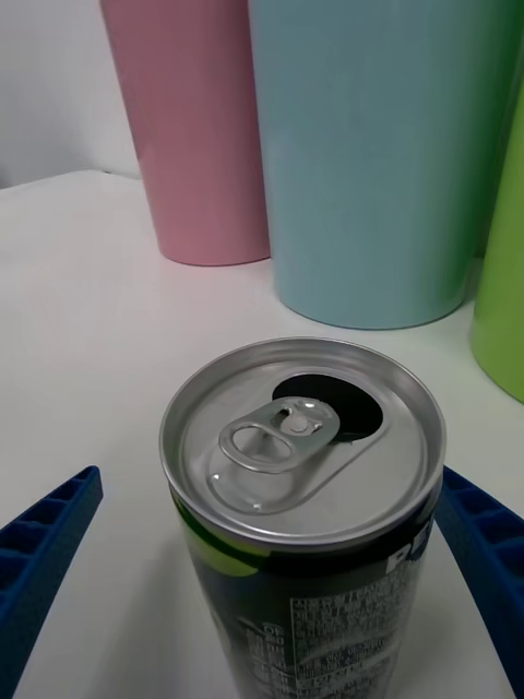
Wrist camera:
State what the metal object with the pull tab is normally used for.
Holding a drink
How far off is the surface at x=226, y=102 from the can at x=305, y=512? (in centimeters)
31.5
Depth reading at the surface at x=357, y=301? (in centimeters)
27.3
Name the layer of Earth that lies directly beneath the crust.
The mantle
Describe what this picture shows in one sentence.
An opened drink can stands on a white surface between two blue gripper fingers, with pink, light blue and green cylindrical containers behind it.
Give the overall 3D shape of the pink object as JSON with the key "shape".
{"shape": "cylinder"}
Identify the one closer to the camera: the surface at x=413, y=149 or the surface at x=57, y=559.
surface at x=57, y=559
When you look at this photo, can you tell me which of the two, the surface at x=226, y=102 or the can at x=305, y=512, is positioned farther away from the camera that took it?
surface at x=226, y=102
